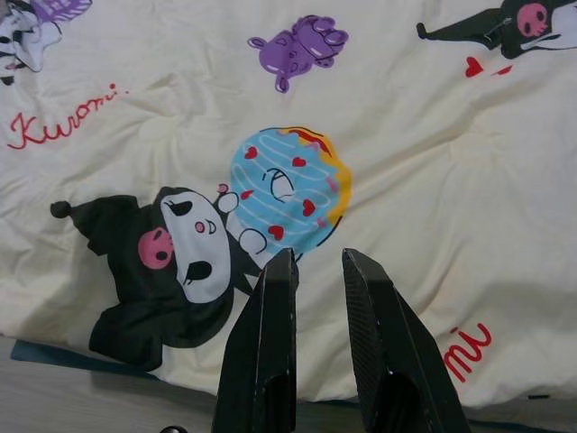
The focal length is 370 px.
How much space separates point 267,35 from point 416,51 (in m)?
0.179

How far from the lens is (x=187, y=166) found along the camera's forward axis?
377 millimetres

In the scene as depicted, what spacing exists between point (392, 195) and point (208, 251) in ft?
0.570

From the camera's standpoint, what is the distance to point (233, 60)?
438mm

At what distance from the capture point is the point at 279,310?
7.9cm

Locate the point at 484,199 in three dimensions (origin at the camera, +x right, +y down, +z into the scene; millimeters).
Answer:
(167, -18, 317)

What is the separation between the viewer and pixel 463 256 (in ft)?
0.996

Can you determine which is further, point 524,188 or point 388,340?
point 524,188

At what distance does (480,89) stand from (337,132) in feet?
0.491

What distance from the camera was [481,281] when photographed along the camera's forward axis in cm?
29.6

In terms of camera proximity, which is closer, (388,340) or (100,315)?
(388,340)

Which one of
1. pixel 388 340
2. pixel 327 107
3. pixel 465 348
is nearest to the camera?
pixel 388 340

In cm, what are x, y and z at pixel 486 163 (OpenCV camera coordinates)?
(17.7, -5.1, 33.2)

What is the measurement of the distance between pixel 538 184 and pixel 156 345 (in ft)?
1.165

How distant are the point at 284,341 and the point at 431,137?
334 millimetres

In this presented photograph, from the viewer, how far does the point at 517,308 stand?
288 millimetres

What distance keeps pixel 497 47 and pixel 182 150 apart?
0.350m

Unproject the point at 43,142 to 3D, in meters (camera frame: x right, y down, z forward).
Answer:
(-0.273, -0.088, 0.412)

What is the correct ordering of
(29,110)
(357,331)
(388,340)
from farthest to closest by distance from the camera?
1. (29,110)
2. (357,331)
3. (388,340)

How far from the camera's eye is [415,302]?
0.300 metres

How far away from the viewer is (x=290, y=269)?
93 millimetres

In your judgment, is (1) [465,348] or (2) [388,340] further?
(1) [465,348]

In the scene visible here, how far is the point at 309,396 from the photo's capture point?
31.0 centimetres
